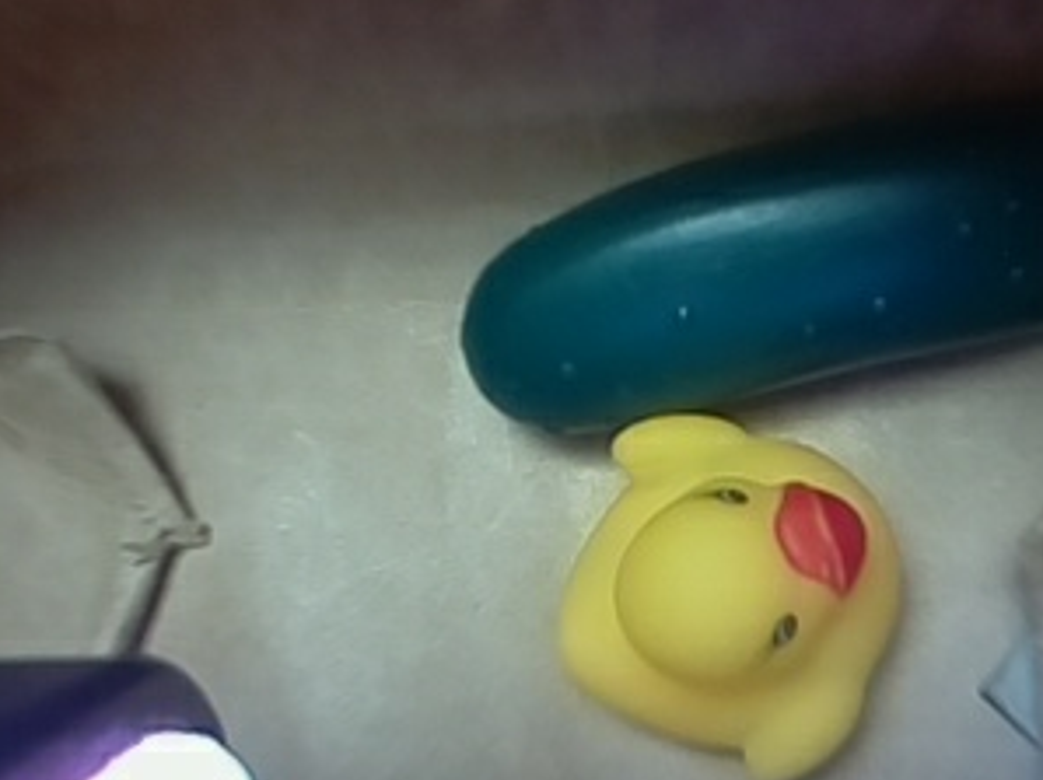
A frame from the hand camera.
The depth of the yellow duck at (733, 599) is 4.3 in.
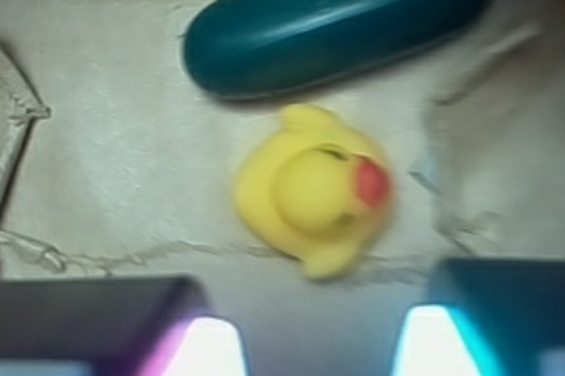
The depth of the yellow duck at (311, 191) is 5.3 in.
